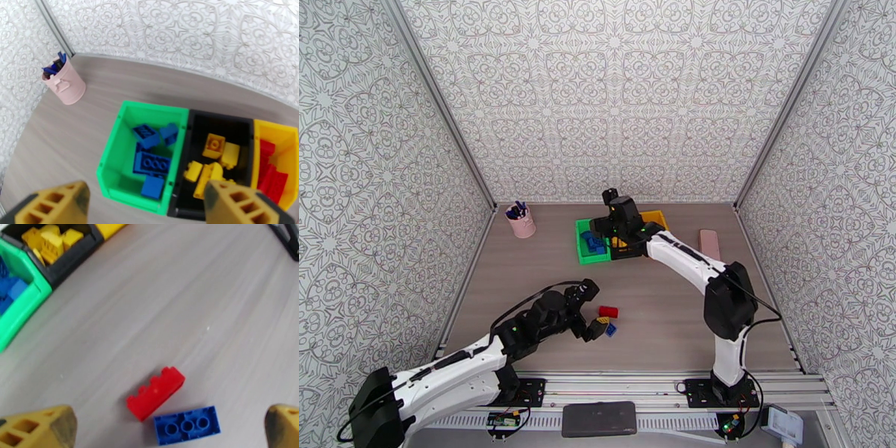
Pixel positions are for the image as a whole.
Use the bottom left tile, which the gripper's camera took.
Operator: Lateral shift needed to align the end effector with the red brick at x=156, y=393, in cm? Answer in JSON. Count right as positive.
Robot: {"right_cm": -1.2}
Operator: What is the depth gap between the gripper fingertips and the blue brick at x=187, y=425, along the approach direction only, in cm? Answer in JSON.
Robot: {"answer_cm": 6.9}
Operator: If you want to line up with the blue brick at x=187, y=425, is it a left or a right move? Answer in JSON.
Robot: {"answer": "right"}
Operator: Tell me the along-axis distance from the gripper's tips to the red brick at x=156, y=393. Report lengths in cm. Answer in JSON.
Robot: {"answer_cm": 8.8}
